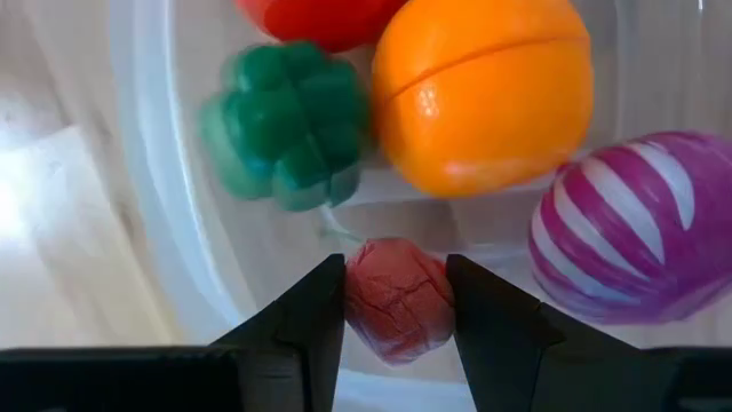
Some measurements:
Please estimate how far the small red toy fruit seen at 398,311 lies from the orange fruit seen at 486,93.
roughly 2.1 in
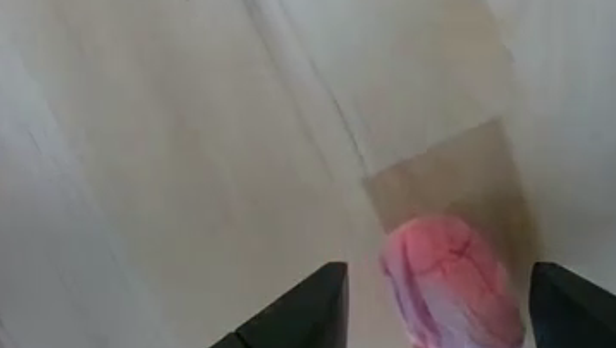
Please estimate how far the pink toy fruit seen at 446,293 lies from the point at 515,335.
roughly 0.6 in
